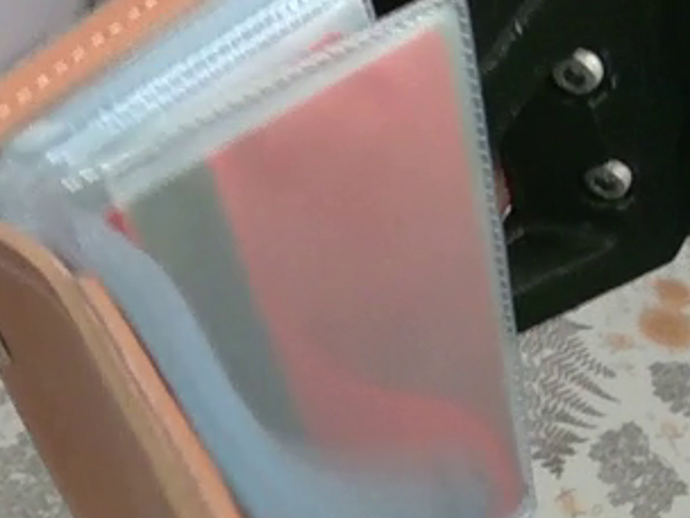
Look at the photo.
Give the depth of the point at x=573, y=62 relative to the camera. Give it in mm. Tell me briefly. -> The point at x=573, y=62 appears at a camera distance of 145 mm.
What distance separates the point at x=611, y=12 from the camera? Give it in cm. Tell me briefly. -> Looking through the camera, the point at x=611, y=12 is about 14.2 cm away.
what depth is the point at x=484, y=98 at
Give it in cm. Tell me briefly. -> Seen from the camera, the point at x=484, y=98 lies at a depth of 13.7 cm.
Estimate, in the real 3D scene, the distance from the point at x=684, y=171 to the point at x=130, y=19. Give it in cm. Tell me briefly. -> Straight-line distance, the point at x=684, y=171 to the point at x=130, y=19: 9.6 cm.
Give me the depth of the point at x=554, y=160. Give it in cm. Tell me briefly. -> The point at x=554, y=160 lies at roughly 15.9 cm from the camera.
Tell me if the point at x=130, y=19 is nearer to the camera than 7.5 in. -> yes
